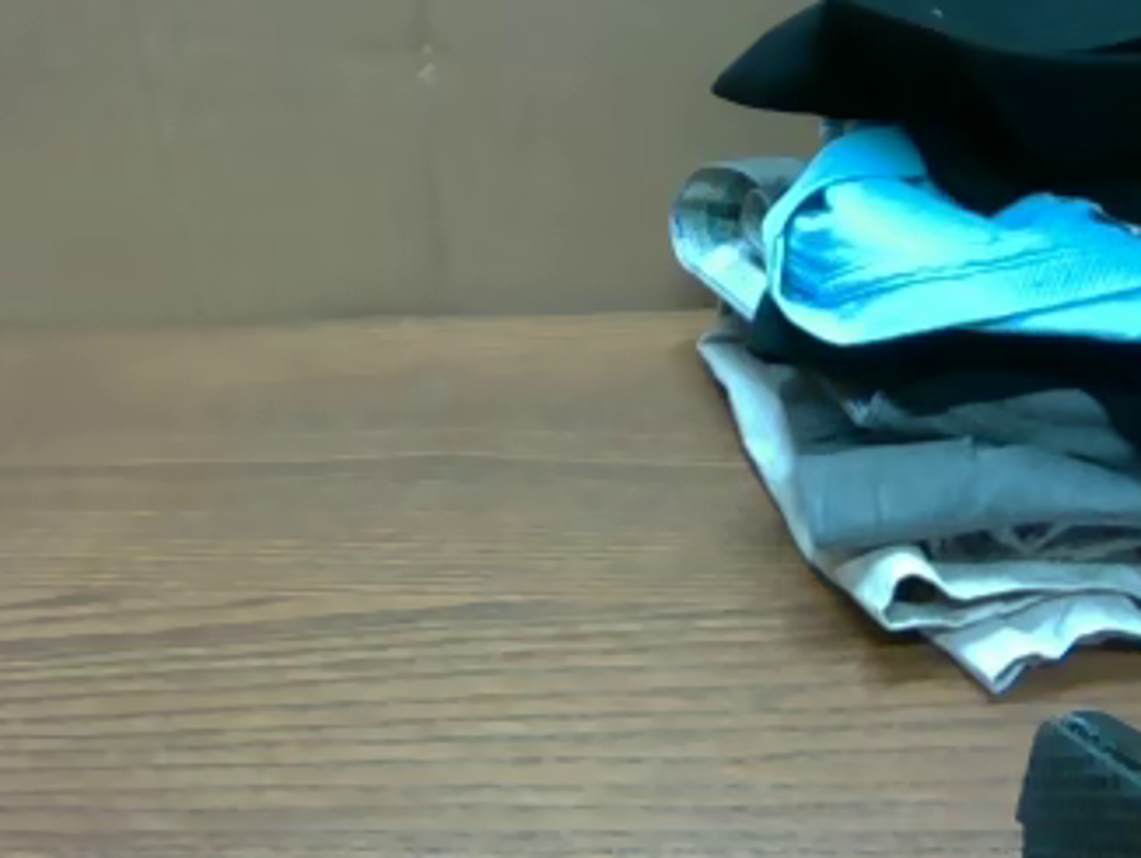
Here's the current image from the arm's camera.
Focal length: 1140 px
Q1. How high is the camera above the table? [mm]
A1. 257 millimetres

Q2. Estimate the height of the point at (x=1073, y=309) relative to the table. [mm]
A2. 116 millimetres

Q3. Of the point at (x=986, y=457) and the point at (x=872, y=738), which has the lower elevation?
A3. the point at (x=872, y=738)

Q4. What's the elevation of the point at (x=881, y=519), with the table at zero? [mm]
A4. 51 millimetres

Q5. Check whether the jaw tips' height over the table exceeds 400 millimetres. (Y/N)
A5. N

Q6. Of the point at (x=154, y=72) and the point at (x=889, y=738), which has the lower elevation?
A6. the point at (x=889, y=738)

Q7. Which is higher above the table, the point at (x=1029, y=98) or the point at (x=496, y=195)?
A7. the point at (x=1029, y=98)

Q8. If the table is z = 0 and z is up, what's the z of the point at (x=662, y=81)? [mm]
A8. 125 millimetres

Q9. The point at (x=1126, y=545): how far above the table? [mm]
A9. 36 millimetres

